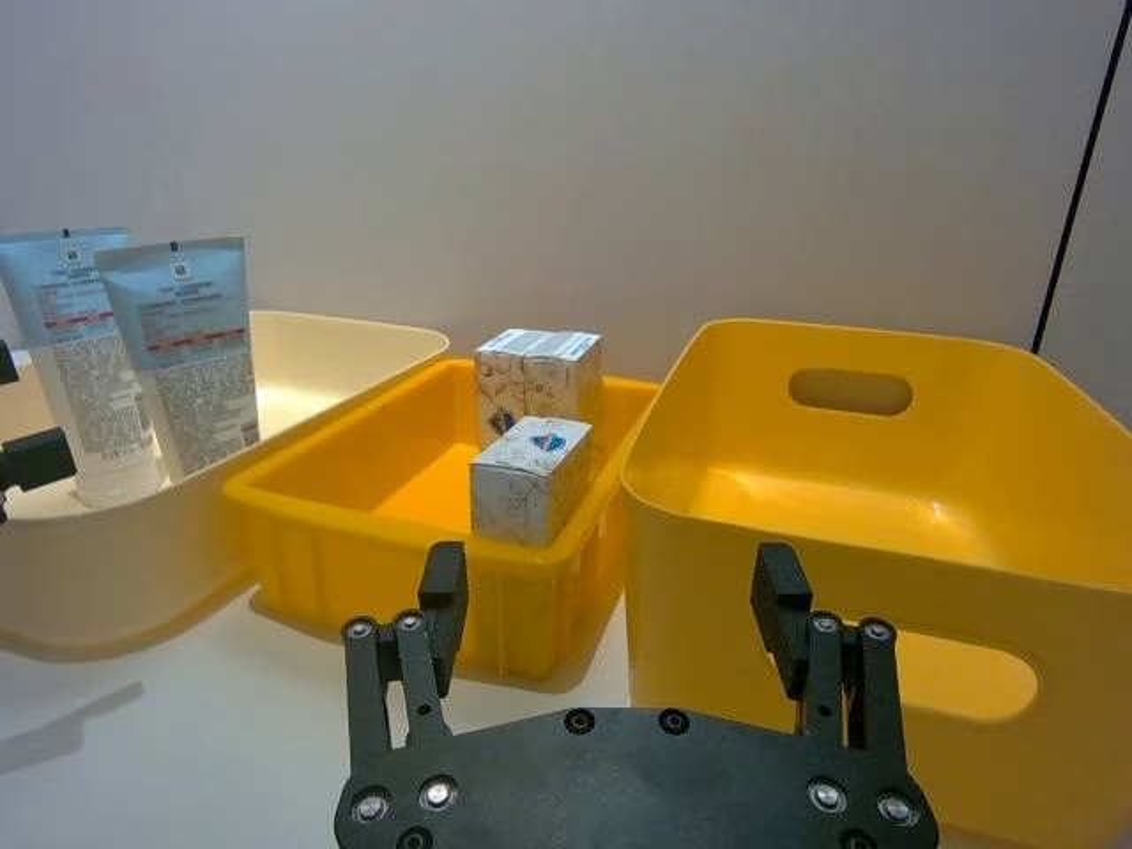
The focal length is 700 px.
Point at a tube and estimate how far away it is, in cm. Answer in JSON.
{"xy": [179, 296], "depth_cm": 37.1}
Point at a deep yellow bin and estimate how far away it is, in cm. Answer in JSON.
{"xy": [945, 485], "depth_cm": 47.5}
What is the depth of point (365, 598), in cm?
32.7
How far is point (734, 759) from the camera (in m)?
0.112
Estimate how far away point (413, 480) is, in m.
0.493
